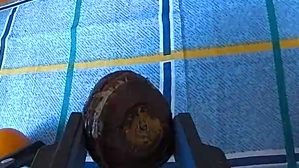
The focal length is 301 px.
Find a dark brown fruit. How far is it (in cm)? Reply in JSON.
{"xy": [129, 132], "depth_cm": 10.5}
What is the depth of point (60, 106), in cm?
22.1
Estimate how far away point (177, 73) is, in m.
0.205
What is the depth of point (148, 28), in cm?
22.6
